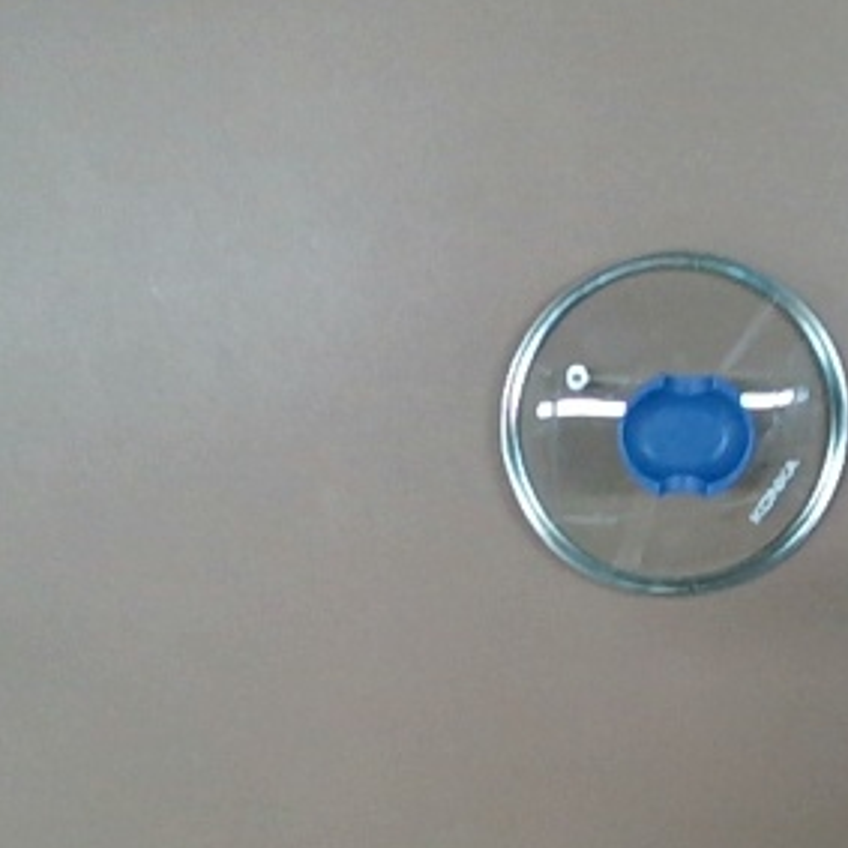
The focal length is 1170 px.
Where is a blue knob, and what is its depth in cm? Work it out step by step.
Location: (684, 426)
Edge pixels: (621, 431), (752, 439)
Apparent size = √((752 - 621)² + (439 - 431)²) = 131 px
Physical size ≈ 6.0 cm
Depth = focal length × physical size / apparent size = 1170 × 6.0 / 131 = 53.6 cm
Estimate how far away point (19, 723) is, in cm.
61.6
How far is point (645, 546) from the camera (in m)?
0.59
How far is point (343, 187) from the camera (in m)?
0.57
